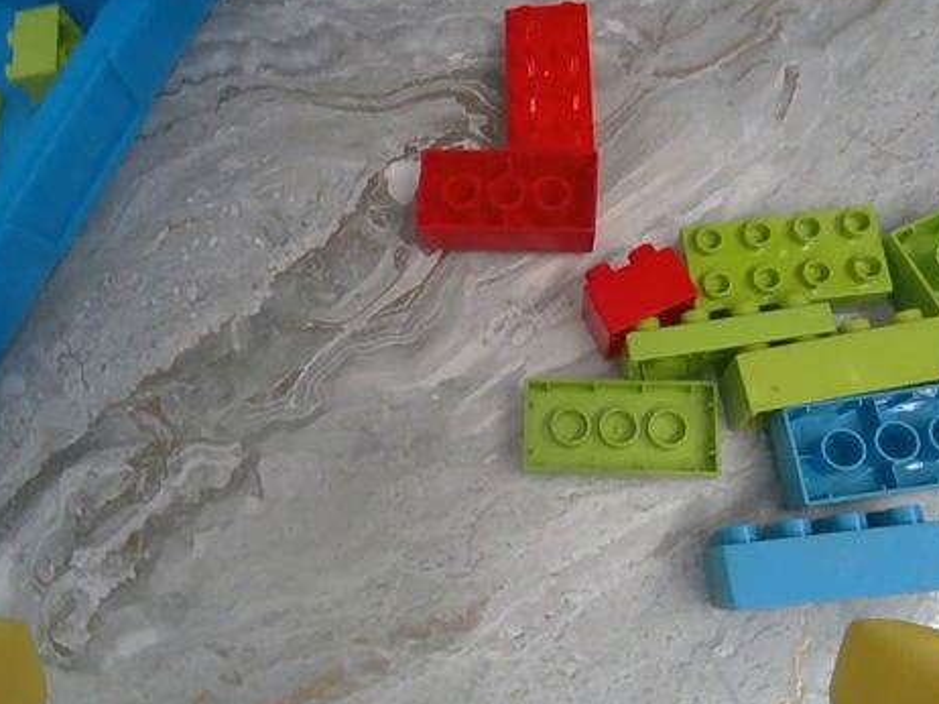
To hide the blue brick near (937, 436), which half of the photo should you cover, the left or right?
right

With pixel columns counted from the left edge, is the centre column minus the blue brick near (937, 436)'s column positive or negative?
negative

